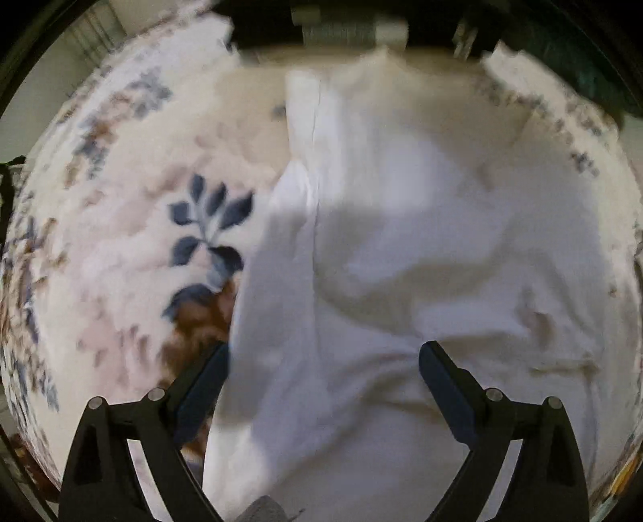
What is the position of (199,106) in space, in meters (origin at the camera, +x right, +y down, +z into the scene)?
(-0.125, -0.168, 0.184)

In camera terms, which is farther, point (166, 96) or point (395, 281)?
point (166, 96)

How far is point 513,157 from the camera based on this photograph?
16.7 cm

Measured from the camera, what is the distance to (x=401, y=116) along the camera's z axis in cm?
17.4

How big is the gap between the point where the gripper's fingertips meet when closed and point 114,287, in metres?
0.17

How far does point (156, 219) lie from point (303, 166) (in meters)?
0.12

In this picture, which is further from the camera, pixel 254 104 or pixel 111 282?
pixel 254 104

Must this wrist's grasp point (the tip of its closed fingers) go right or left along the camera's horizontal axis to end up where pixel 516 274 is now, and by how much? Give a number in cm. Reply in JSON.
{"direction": "right", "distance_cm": 14.2}

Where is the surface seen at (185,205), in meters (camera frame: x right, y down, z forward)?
(-0.099, -0.048, 0.154)

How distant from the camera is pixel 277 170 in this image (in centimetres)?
15.8

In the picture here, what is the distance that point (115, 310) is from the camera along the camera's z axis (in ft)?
0.46

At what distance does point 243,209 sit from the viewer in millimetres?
153

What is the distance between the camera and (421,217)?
6.11 inches

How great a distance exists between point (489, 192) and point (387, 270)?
0.374 feet

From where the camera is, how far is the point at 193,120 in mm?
178

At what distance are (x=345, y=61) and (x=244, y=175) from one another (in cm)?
19.0

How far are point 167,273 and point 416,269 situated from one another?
0.17 meters

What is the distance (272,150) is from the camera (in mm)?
163

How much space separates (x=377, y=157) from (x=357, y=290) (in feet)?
0.32

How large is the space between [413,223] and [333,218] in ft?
0.18

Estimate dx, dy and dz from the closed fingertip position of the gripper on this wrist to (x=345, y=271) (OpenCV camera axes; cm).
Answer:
(1.4, -3.5, 1.8)

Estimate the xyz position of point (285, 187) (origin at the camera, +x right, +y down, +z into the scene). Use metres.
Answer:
(-0.025, -0.056, 0.155)

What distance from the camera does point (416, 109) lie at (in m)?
0.18

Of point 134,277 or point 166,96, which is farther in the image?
point 166,96
